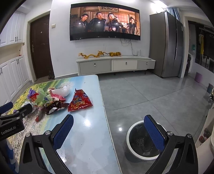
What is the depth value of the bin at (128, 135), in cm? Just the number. 36.6
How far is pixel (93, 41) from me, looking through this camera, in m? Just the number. 1.443
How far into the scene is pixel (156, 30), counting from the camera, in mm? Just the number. 1368
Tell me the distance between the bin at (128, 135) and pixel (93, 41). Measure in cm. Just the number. 168.3
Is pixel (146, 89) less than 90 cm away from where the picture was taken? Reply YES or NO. NO
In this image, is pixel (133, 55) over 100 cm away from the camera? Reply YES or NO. YES
